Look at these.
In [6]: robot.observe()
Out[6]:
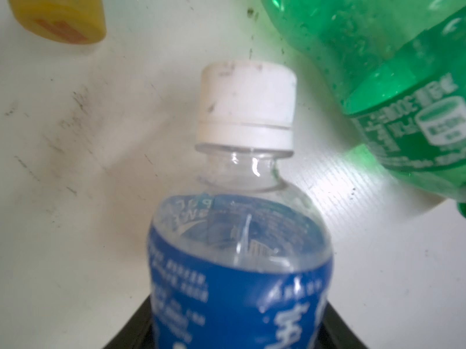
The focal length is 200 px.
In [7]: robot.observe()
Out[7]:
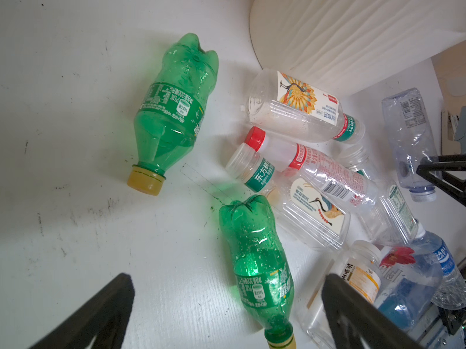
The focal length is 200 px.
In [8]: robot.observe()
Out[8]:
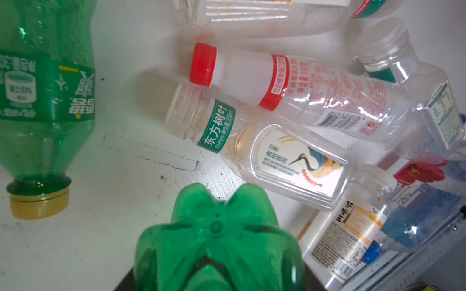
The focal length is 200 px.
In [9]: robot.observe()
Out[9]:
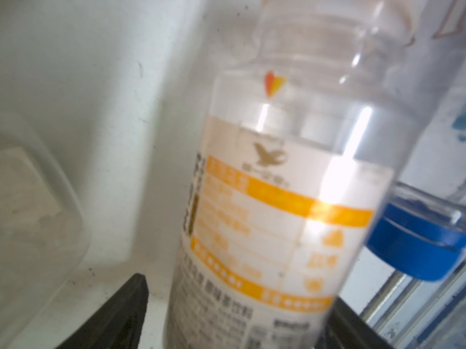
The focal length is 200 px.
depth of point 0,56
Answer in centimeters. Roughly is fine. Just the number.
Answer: 7
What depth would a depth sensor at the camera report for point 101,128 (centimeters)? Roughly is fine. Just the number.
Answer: 8
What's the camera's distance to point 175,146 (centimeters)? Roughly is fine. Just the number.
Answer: 9
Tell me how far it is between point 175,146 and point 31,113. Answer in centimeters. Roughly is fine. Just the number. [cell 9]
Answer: 6
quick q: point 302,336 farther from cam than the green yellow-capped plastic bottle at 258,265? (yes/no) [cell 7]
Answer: Yes
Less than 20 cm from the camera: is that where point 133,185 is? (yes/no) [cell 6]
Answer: Yes
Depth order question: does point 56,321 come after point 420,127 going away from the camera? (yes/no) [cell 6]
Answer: Yes
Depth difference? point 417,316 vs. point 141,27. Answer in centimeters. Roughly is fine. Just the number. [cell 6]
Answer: 2
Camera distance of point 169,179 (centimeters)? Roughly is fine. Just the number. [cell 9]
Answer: 9
